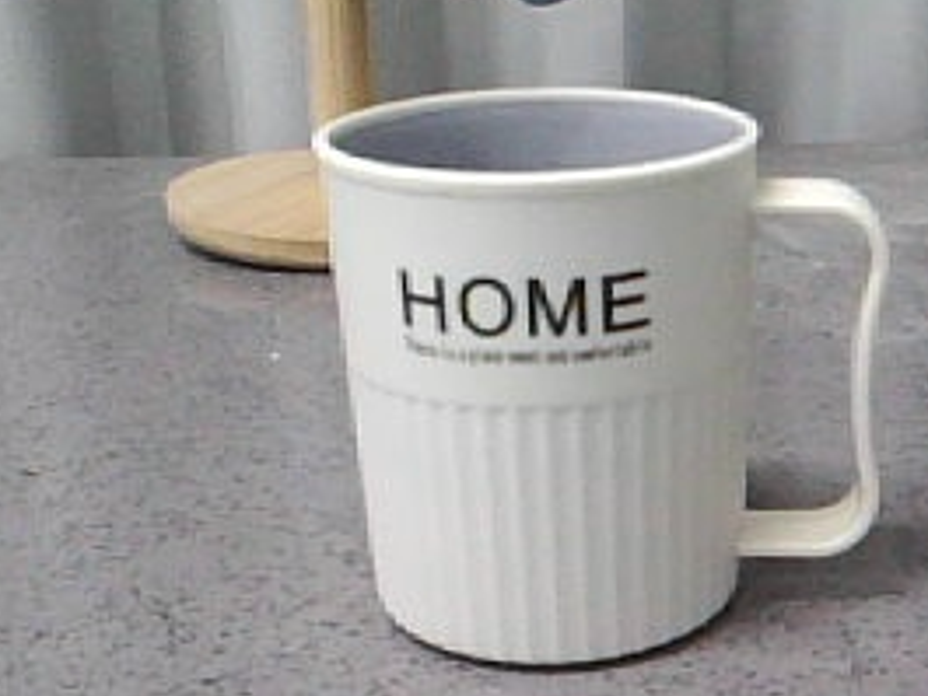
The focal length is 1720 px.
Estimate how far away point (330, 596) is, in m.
0.365
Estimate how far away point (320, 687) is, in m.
0.329
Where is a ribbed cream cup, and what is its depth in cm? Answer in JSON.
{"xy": [565, 382], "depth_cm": 30.6}
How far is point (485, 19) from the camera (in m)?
0.754
